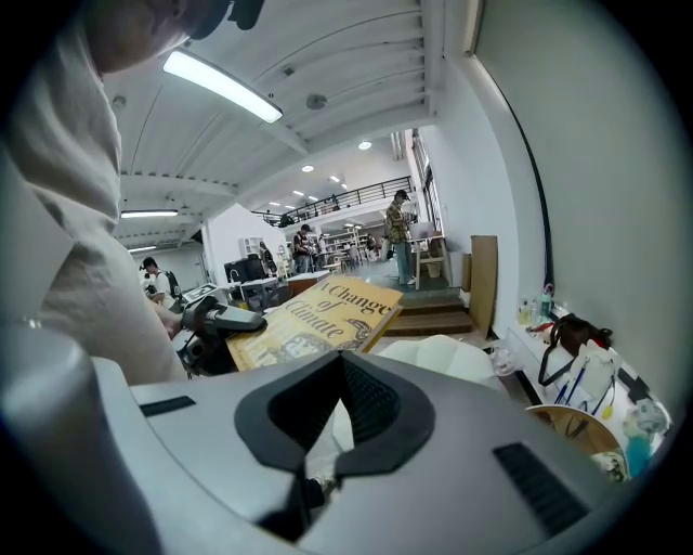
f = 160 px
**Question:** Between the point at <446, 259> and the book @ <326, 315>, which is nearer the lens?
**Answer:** the book @ <326, 315>

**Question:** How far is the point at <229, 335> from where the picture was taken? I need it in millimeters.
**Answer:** 211 millimeters

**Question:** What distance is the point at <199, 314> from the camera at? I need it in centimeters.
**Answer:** 20.6 centimeters

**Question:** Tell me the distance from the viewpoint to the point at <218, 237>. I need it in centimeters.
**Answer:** 397.2 centimeters

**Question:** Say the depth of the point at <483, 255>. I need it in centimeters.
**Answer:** 141.0 centimeters

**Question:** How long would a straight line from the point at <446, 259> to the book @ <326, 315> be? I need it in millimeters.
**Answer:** 2427 millimeters

